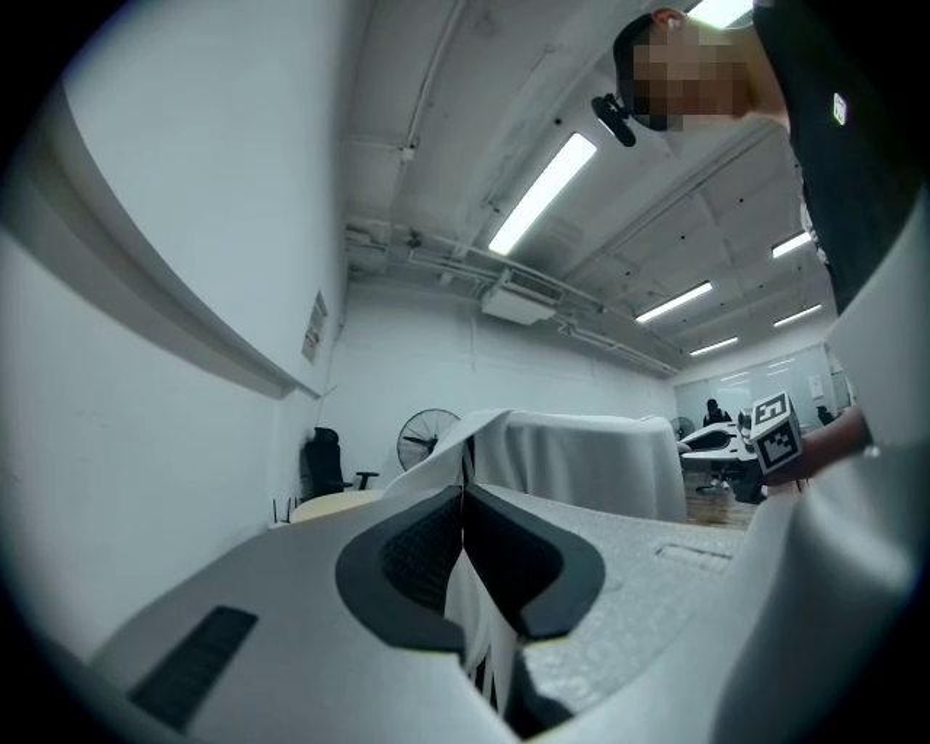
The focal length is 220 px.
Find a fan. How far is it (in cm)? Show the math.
Location: (422, 432)
Opposite edges: (400, 460), (441, 410)
Span in the image = √((441 − 400)² + (460 − 410)²) = 65 px
True span ≈ 69.3 cm
Depth = focal length × true span ÷ span in the image = 220 × 69.3 ÷ 65 = 234.6 cm
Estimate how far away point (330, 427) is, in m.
2.102
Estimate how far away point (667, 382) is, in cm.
569.4
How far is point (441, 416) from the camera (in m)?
2.384
